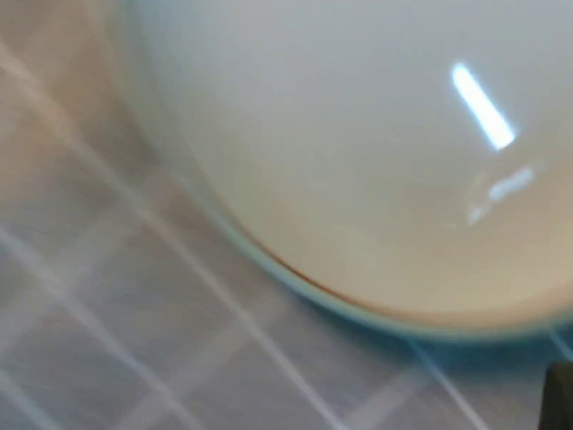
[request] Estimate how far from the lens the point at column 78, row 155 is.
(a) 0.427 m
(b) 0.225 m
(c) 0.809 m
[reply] (b)
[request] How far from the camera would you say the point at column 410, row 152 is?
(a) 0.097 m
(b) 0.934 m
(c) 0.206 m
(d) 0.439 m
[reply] (c)
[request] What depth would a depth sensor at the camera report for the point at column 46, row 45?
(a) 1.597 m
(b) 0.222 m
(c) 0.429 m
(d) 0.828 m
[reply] (b)
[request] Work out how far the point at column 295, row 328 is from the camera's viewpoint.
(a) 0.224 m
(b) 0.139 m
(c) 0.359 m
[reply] (a)
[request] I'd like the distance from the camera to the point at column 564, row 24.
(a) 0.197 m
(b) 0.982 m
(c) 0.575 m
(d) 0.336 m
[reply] (a)
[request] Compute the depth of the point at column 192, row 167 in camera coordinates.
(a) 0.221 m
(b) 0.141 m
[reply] (a)
